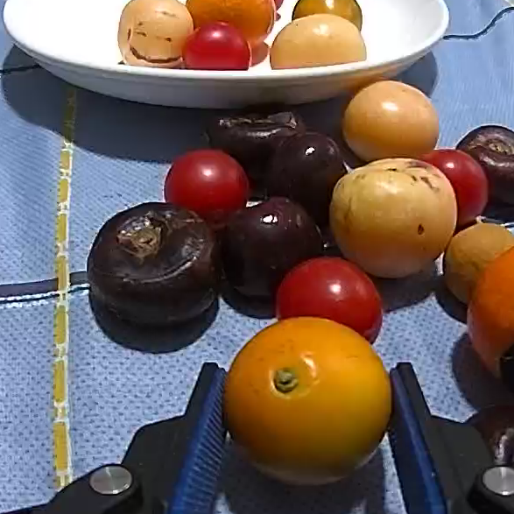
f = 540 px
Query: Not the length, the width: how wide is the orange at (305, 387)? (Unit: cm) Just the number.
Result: 3.4
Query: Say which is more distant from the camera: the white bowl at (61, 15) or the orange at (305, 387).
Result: white bowl
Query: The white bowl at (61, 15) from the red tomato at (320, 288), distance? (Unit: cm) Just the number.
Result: 25.1
